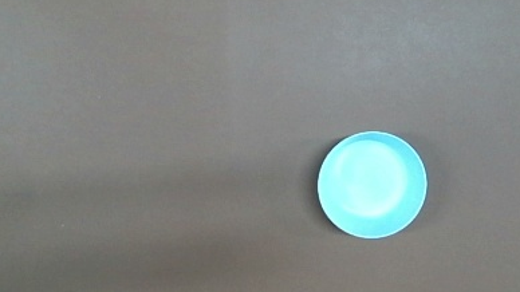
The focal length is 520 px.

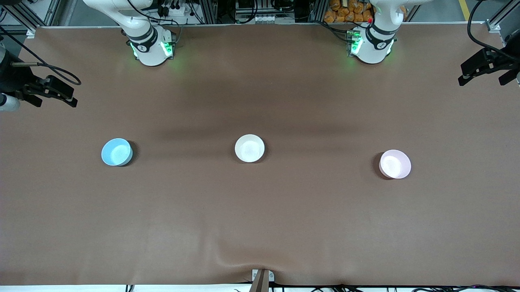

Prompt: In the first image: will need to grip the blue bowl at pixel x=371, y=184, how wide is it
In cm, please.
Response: 12.4 cm.

